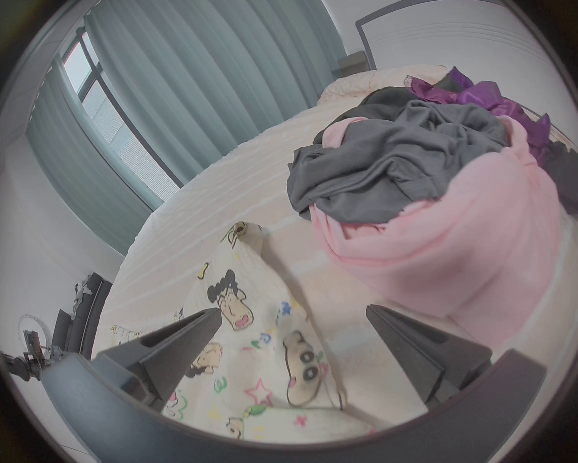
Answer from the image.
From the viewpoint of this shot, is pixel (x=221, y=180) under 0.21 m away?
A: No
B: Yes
A
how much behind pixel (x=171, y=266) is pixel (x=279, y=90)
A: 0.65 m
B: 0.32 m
A
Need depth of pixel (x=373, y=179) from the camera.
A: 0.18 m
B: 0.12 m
B
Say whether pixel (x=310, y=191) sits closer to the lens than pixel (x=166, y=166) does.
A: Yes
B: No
A
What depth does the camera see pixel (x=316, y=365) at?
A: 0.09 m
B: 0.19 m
A
